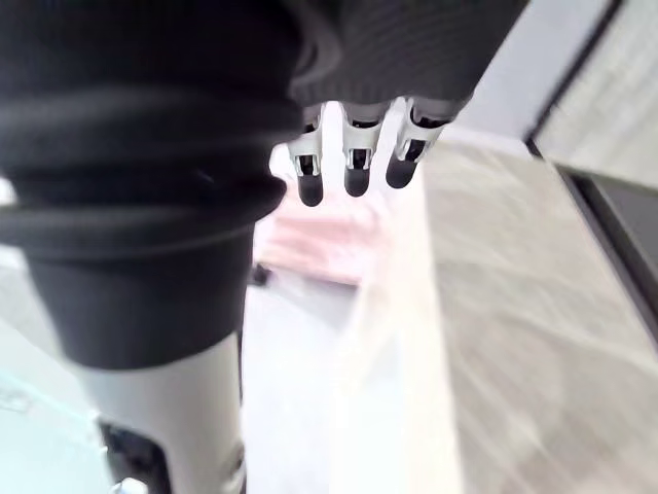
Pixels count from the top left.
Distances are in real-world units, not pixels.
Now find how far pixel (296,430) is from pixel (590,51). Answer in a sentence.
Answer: Taking depth into account, pixel (590,51) and pixel (296,430) are 136.0 cm apart.
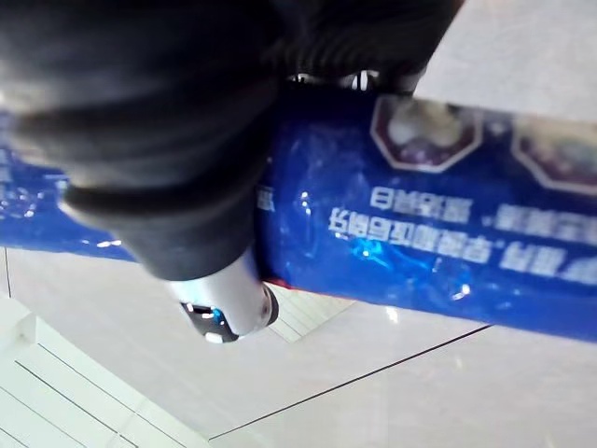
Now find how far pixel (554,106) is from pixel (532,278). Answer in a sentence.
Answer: Taking depth into account, pixel (532,278) and pixel (554,106) are 40.5 cm apart.
